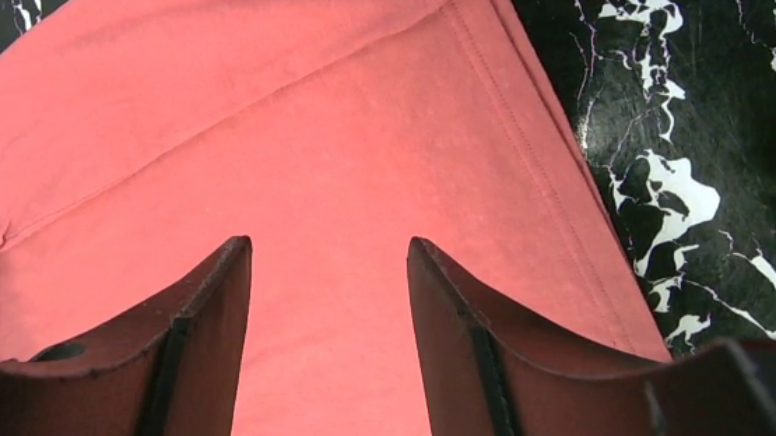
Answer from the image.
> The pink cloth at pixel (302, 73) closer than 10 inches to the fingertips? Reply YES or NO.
YES
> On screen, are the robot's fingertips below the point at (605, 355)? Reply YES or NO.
NO
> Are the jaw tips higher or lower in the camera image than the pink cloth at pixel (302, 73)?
lower
